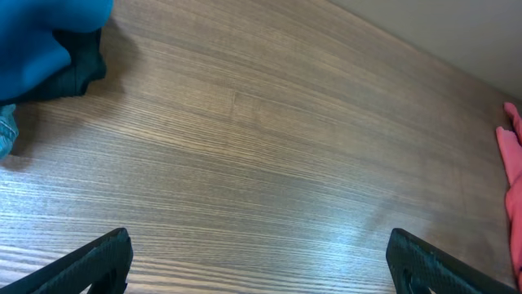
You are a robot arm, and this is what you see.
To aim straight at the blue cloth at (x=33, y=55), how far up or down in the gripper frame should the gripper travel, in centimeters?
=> The TCP, moving up or down in the tool frame to center on the blue cloth at (x=33, y=55), needs to go 4.6 cm up.
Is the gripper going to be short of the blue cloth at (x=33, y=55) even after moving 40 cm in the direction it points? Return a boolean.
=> False
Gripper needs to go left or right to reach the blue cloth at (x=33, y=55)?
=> Relative to the end effector, the blue cloth at (x=33, y=55) falls on the left.
